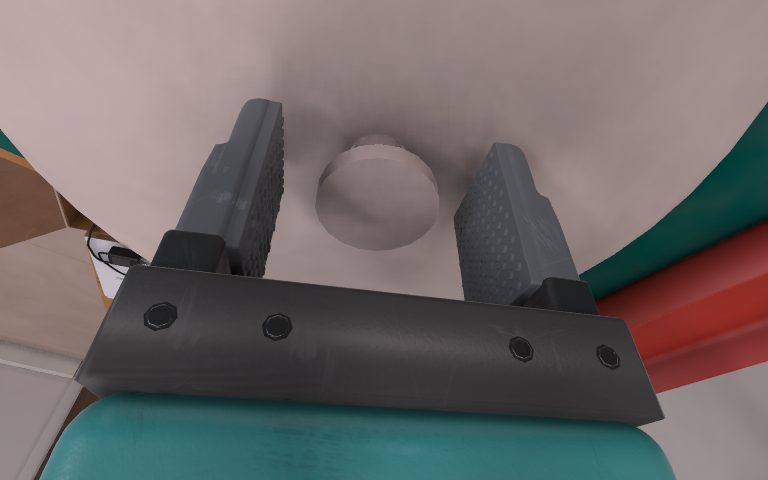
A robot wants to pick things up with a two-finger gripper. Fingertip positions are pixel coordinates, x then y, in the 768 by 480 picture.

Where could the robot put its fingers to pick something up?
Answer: [[293, 168], [465, 169]]

